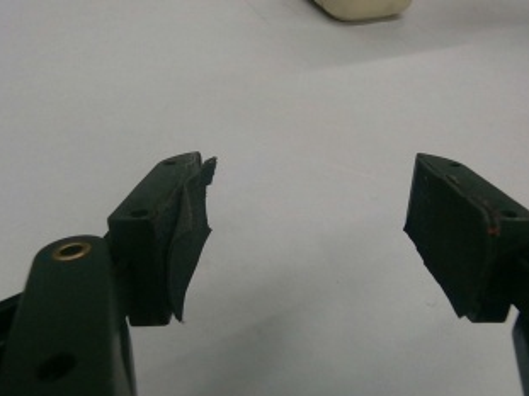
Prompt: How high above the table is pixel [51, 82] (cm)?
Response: 0.0 cm

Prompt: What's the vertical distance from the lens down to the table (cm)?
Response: 13.0 cm

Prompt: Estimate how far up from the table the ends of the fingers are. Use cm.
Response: 5.0 cm

